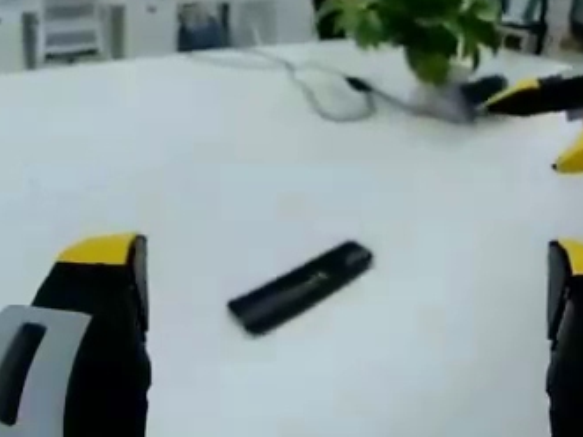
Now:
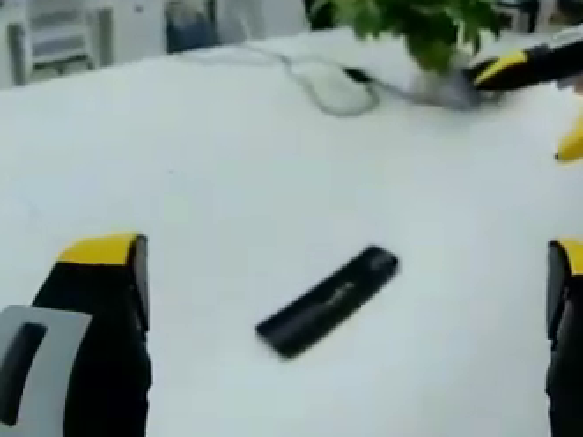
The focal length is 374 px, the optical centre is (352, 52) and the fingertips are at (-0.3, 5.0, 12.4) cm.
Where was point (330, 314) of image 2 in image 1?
[301, 299]
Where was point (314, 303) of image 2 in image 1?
[286, 288]
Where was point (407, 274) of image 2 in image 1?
[382, 270]
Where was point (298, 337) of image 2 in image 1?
[268, 317]
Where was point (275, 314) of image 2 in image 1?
[247, 294]
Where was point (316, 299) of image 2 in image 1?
[288, 284]
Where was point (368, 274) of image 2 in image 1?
[343, 267]
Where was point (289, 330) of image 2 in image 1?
[261, 310]
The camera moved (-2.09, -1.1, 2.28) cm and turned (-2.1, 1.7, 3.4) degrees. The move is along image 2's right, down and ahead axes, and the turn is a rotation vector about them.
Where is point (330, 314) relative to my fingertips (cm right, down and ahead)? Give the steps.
Same point in image 1: (301, 299)
Lens distortion: too large to triangulate
Depth by eye ≈ 25.5 cm
Right of the camera ≈ -1.8 cm
Down from the camera ≈ 21.7 cm
From the fingertips = (right, down, depth) - fingertips = (-1.8, 21.7, 25.5) - (-0.3, 5.0, 12.4) = (-1.5, 16.7, 13.1) cm
Is that point where the fingertips would close? no
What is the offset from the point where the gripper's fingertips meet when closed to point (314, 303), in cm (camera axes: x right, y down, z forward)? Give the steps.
Same point in image 1: (286, 288)
Lens distortion: too large to triangulate
Depth by eye ≈ 26.3 cm
Right of the camera ≈ -3.2 cm
Down from the camera ≈ 21.2 cm
From the fingertips = (right, down, depth) - fingertips = (-3.2, 21.2, 26.3) - (-0.3, 5.0, 12.4) = (-2.9, 16.2, 13.9) cm
Is that point where the fingertips would close? no
